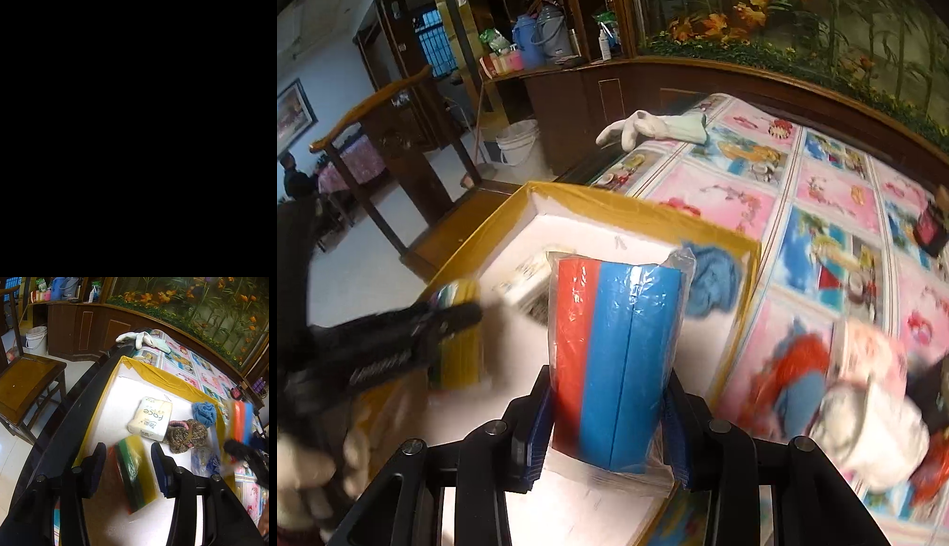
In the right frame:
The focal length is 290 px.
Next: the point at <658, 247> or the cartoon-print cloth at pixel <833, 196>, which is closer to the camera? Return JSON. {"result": "point at <658, 247>"}
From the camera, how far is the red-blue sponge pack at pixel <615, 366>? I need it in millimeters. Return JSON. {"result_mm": 91}
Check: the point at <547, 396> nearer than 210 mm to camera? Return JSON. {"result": true}
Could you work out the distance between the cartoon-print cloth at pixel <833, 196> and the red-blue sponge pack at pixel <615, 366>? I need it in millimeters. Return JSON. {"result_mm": 363}
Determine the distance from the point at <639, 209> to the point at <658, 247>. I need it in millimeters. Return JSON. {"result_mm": 36}
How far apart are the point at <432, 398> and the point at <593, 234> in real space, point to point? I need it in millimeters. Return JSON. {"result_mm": 196}
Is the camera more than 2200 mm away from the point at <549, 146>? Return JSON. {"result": false}
